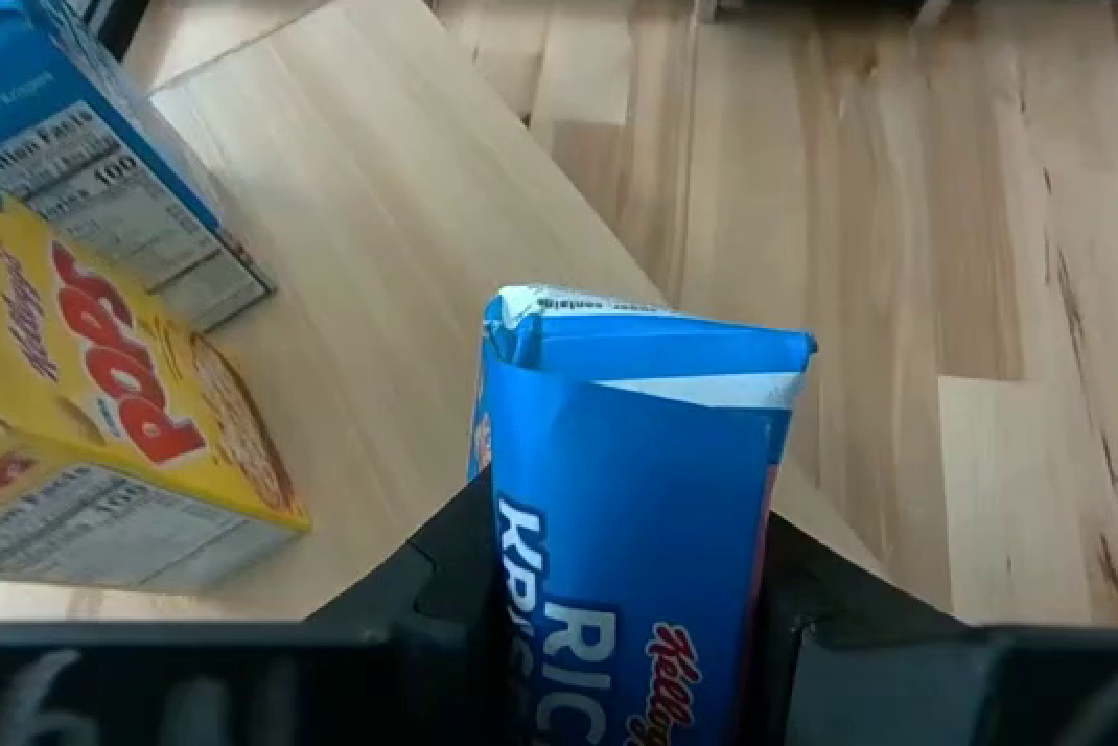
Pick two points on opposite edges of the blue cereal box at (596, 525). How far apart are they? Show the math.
True span ~ 2.6 cm
Opposite edges: (496, 507), (760, 555)
Span in the image = sqrt((760 - 496)**2 + (555 - 507)**2) = 268 px
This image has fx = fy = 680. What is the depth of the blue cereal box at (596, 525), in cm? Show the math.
Depth = focal length * true span / span in the image = 680 * 2.6 / 268 = 6.6 cm
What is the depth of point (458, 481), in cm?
20.9
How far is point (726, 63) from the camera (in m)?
0.307
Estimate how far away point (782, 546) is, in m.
0.075
